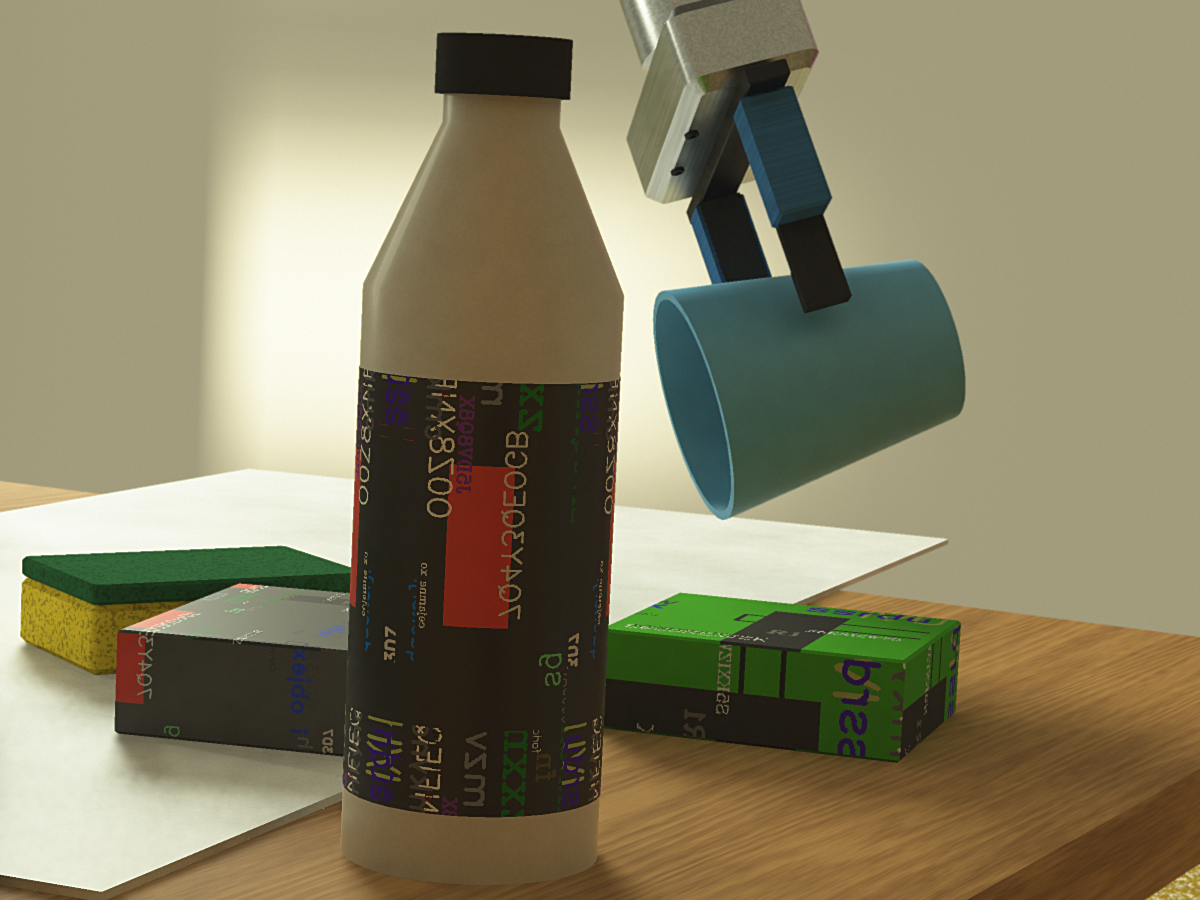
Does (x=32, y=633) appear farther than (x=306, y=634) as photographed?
Yes

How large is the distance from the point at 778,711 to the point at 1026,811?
8.4cm

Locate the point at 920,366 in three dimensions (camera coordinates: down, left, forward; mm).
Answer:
(-28, -106, 920)

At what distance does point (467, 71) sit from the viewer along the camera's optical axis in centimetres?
59.9

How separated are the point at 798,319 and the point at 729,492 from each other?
0.240ft

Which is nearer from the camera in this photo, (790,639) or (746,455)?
(790,639)

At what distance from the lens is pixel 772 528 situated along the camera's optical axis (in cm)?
119.0

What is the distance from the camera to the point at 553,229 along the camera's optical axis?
59.7 centimetres

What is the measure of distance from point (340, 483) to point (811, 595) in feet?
1.08

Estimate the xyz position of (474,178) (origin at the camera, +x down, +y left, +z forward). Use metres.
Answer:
(-0.058, 0.027, 0.597)

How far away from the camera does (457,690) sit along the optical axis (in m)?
0.60

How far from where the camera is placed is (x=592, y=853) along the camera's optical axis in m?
0.62

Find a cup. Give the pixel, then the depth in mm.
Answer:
(802,377), 906 mm

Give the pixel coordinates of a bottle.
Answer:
(484,494)

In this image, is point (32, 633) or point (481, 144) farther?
point (32, 633)

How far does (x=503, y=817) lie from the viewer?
0.60 meters

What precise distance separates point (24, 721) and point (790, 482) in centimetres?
29.3

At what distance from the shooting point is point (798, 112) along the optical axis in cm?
90.7

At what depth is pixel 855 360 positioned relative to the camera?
912 mm
